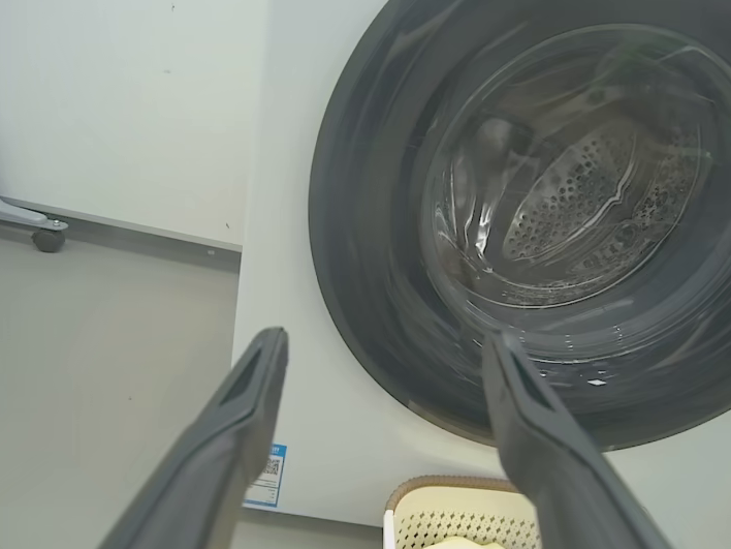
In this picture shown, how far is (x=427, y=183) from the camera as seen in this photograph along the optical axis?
439mm

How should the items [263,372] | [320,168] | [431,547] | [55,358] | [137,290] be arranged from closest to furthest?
[263,372] → [320,168] → [431,547] → [55,358] → [137,290]

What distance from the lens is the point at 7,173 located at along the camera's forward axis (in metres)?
1.063

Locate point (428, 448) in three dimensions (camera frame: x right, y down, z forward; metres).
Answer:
(0.068, 0.189, 0.550)

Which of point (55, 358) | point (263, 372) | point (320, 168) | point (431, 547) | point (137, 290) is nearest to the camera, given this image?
point (263, 372)

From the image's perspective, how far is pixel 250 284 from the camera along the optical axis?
46.9 cm

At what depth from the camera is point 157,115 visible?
0.994 m

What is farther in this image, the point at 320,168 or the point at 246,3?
the point at 246,3

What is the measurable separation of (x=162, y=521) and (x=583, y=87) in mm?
448

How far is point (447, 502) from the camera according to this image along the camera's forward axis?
1.844 ft

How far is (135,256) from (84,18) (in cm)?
47.5

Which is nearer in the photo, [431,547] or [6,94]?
[431,547]

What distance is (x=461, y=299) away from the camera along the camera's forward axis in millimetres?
493

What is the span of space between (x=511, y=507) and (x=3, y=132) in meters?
1.143

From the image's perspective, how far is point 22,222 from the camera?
3.551ft

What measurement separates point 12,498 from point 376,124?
580 millimetres

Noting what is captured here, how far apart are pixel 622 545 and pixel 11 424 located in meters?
0.798

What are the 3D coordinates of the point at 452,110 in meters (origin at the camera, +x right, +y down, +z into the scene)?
(0.070, -0.133, 0.408)

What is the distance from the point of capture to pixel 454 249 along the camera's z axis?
48.7cm

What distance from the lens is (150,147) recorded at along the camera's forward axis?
1026mm

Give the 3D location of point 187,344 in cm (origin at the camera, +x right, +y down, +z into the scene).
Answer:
(-30.6, 12.1, 88.1)

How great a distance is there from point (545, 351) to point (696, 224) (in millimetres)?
183

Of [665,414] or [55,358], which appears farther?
[55,358]
